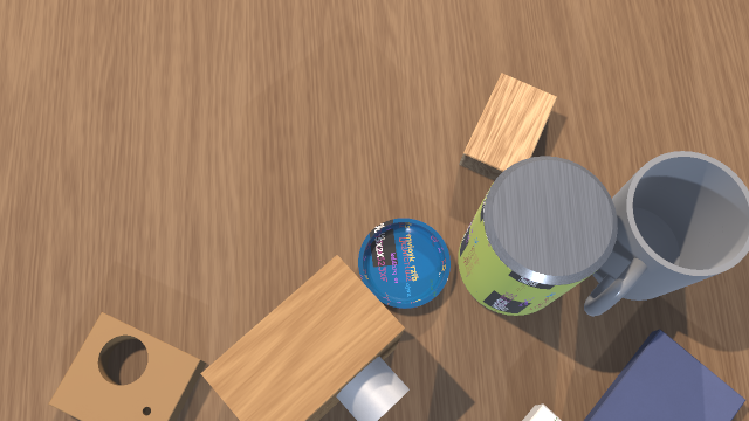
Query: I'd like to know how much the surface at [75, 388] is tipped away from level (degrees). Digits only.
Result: 0
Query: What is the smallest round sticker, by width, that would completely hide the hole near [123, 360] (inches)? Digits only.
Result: 1.2
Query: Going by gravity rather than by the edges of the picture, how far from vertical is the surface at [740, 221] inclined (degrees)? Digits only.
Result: 1
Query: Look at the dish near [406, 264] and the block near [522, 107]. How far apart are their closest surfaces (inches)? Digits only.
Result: 2.1
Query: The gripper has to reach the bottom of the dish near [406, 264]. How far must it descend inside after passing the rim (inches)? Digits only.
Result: 0.3
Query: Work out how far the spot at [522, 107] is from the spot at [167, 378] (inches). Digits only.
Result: 11.7
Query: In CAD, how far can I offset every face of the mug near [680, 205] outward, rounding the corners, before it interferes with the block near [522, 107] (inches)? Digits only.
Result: 2.2
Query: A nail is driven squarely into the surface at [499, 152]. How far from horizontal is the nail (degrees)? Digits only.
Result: 90
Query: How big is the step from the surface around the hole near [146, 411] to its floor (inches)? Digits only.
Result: 0.3
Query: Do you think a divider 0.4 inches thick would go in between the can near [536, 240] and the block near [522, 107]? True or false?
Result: true
